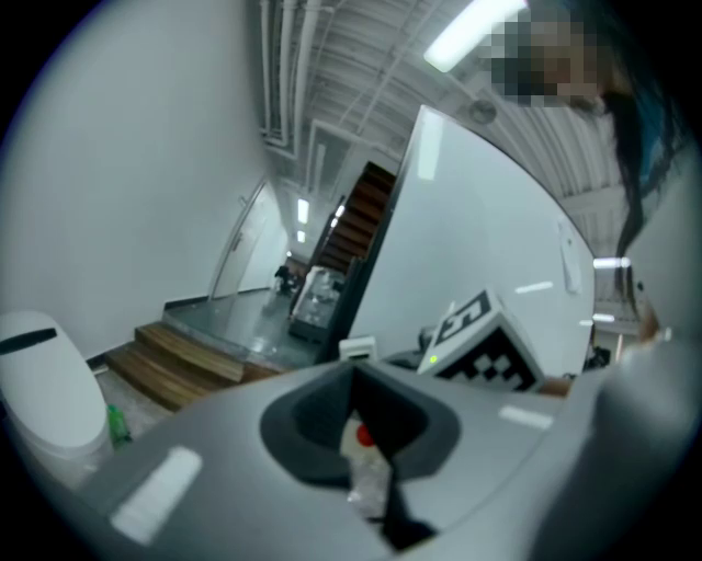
The camera is separated from the point at column 326, row 288 by 8.0 ft.
The camera sees the point at column 337, row 181 at a depth of 7.2 ft.
In the real scene, the point at column 287, row 165 and the point at column 338, row 335 are separated by 9.1 ft, point to point.
Between the point at column 337, row 181 and the point at column 231, row 184, the distance is 4.6 ft.
The segment joining the point at column 326, row 288 and the point at column 370, row 311 has a length of 7.1 ft.
The depth of the point at column 391, row 153 is 4.7 ft.
The camera depth at the point at column 231, row 184 is 4.7 ft.
The range from the camera to the point at column 370, row 311 is 1.0 ft.
